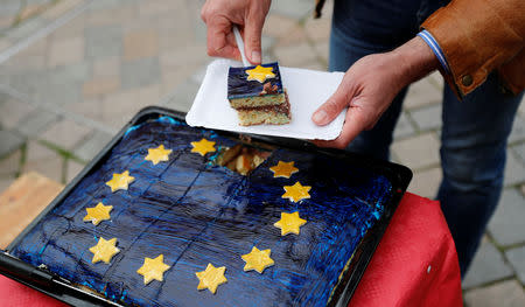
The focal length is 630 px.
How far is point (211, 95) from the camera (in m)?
0.844
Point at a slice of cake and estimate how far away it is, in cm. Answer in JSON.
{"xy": [258, 95], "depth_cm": 76.9}
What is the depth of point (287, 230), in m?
0.722
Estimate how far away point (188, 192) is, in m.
0.773
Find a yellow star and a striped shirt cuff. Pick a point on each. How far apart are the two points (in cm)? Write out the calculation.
Yellow star: at (153, 269), depth ≈ 71.2 cm
Striped shirt cuff: at (434, 48), depth ≈ 77.7 cm
Gap in the image plane ≈ 42.6 cm
Depth gap = 77.7 − 71.2 = 6.5 cm
Distance = √(gap in the image plane² + depth gap²) = √(42.6² + 6.5²) = 43.1 cm
